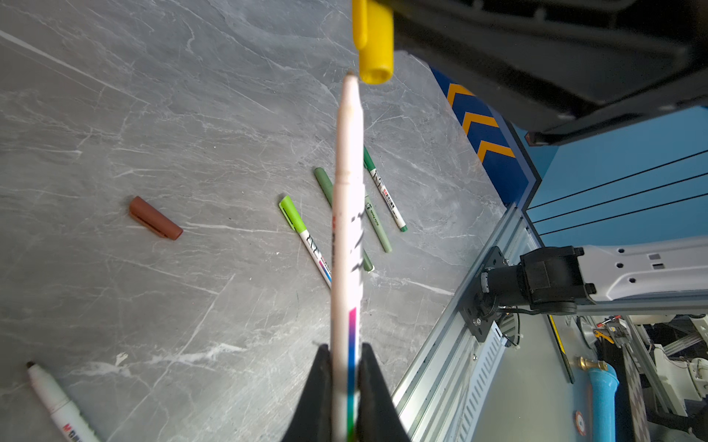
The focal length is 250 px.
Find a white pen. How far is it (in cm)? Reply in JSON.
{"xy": [65, 413], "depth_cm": 15.1}
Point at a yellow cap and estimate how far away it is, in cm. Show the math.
Position in the image: (372, 16)
Endpoints: (354, 42), (393, 42)
Size in the image = 393 - 354 = 39 px
Physical size ~ 1.2 cm
Distance from the camera = focal length * physical size / size in the image = 250 * 1.2 / 39 = 7.7 cm
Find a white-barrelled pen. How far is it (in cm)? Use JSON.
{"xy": [347, 207], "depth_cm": 7.7}
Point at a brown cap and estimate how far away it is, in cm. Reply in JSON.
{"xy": [143, 212], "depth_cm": 20.0}
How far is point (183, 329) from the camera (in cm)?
20.1
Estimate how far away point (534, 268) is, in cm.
37.2
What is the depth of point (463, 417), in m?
0.340
